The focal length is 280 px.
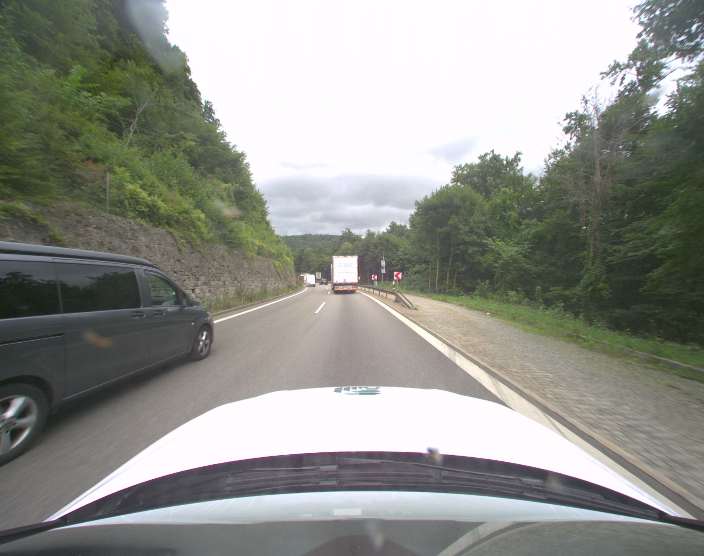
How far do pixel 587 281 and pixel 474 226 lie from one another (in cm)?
1464

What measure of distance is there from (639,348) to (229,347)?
9.70 m

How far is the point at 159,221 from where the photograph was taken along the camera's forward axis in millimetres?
12632

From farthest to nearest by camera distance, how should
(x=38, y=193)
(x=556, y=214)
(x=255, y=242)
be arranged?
(x=255, y=242), (x=556, y=214), (x=38, y=193)

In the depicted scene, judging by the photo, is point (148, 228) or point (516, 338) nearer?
point (516, 338)

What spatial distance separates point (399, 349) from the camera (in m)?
6.12

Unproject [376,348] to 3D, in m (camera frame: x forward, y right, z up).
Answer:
(6.24, 0.54, -1.53)

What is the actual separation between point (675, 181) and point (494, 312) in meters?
8.43

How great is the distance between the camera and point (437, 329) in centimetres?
853

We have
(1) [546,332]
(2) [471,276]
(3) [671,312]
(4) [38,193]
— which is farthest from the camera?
(2) [471,276]

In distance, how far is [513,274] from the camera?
2318 cm

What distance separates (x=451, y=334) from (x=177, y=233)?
12841 millimetres

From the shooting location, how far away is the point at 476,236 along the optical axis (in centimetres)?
2811

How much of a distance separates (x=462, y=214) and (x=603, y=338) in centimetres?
2427

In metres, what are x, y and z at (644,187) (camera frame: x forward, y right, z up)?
(10.95, 11.35, 3.47)

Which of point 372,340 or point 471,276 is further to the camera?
point 471,276

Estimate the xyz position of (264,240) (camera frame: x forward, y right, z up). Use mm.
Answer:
(29969, -9247, 3863)

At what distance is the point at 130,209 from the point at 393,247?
60.9 meters

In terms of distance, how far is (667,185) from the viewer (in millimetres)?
10697

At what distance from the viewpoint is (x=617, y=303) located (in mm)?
19989

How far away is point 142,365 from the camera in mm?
4058

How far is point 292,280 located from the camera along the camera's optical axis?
46376 millimetres

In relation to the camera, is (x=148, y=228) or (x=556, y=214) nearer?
(x=148, y=228)
